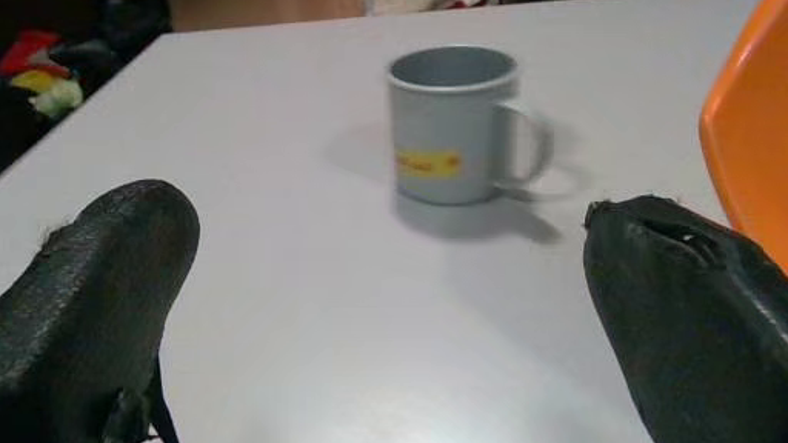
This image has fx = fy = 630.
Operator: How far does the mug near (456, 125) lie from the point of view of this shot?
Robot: Its depth is about 34.8 cm.
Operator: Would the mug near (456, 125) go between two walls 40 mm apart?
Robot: No
